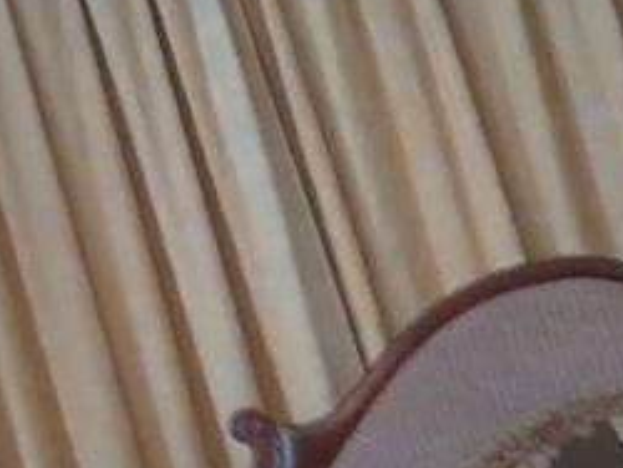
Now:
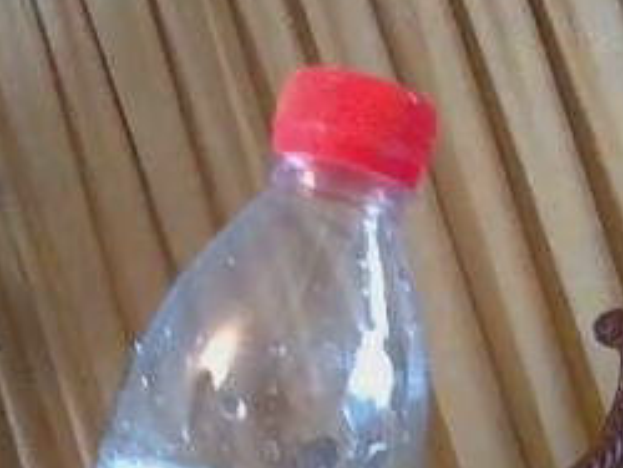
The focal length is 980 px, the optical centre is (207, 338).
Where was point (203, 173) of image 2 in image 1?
out of view
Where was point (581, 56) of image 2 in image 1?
[228, 179]
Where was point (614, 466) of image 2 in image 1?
out of view
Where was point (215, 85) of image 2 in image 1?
out of view
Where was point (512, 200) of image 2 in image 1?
[163, 306]
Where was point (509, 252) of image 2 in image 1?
[160, 356]
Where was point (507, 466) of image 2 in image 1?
out of view
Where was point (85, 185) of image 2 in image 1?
out of view
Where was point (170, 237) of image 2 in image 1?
out of view
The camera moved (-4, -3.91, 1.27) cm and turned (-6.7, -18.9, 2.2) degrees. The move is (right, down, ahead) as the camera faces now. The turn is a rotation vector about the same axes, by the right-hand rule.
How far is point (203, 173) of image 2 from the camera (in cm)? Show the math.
Same point in image 1: out of view, so can't triangulate
Depth by eye ~ 246.1 cm
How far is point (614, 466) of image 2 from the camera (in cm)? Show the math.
Same point in image 1: out of view, so can't triangulate
Depth by eye ~ 160.7 cm
